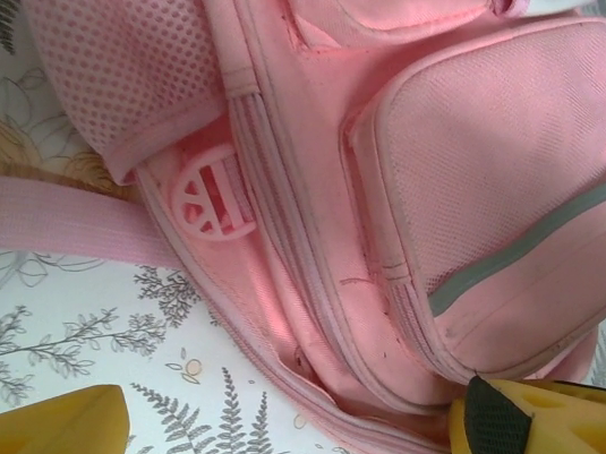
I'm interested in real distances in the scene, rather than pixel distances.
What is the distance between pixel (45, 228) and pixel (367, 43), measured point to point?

5.3 inches

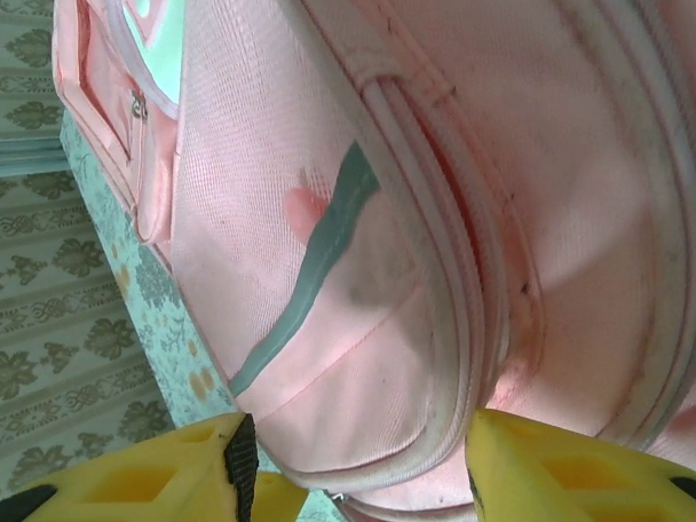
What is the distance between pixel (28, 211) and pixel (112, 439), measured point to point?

14.9 inches

